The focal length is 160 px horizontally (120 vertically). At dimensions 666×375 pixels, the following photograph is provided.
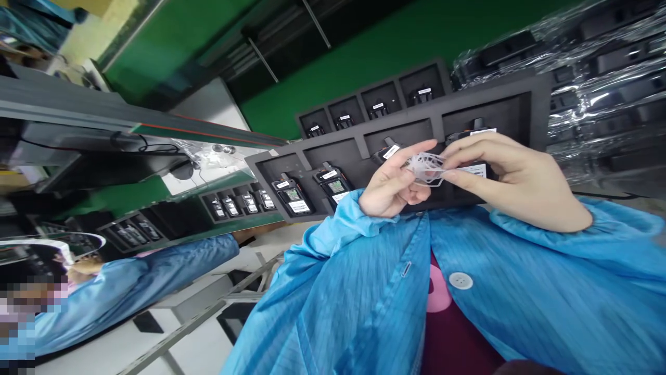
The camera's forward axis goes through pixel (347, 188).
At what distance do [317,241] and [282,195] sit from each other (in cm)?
16.5

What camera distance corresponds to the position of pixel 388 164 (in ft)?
0.704

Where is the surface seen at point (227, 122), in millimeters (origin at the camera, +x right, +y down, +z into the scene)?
(-518, -380, 702)

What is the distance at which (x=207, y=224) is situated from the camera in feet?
2.900

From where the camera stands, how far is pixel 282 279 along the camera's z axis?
21.5 cm

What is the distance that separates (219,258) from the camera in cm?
104.6

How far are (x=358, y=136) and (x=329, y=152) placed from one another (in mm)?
72

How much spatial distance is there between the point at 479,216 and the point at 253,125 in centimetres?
88.1

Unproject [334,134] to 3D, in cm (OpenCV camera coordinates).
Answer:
(-2.3, -12.1, 27.5)

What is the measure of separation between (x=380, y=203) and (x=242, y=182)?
2.541ft

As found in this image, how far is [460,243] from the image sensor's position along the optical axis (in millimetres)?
187

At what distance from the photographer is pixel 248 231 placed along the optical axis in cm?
137.9

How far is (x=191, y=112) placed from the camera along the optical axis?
0.750 meters

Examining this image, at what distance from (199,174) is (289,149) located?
32.86 inches

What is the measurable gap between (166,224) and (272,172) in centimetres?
88.2

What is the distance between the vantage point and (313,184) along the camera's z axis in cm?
35.9

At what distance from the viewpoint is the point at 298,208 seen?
382mm

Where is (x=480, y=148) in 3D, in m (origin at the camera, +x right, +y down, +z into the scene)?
(0.113, -0.046, 0.140)
